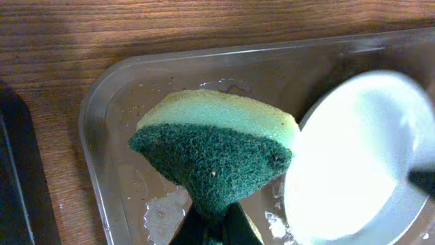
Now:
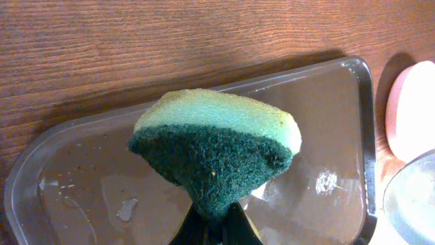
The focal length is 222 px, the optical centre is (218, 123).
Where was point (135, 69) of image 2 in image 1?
[200, 18]
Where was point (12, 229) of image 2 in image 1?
[82, 147]
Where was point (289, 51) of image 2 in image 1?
[370, 15]
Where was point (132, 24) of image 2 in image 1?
out of view
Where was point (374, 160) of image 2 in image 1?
out of view
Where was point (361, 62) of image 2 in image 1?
out of view
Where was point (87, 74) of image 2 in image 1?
[155, 18]
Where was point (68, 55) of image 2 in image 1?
out of view
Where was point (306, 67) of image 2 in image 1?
[391, 35]
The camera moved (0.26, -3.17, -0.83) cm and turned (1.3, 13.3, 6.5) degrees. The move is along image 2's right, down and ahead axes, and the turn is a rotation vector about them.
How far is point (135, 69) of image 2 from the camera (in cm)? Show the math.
In image 1: (200, 18)
Lens distortion: small
With the camera's turn undone = (200, 18) rotated by (-1.3, -13.3, -6.5) degrees = (134, 24)
Disparity in y = 24 - 69 = -45 px
Pixels from centre = 24 - 123 = -99 px
Depth = (focal length * move down - pixels from centre * move ahead) / disparity = (222 * (-3.17) - (-99) * (-0.83)) / (-45) = (-703.74 - 82.17) / (-45) = -785.91 / (-45) = 17.5 cm
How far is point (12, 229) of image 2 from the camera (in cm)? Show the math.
In image 1: (82, 147)
Lens distortion: small
With the camera's turn undone = (82, 147) rotated by (-1.3, -13.3, -6.5) degrees = (2, 179)
Disparity in y = 179 - 229 = -50 px
Pixels from centre = 179 - 123 = 56 px
Depth = (focal length * move down - pixels from centre * move ahead) / disparity = (222 * (-3.17) - 56 * (-0.83)) / (-50) = (-703.74 - (-46.48)) / (-50) = -657.26 / (-50) = 13.1 cm
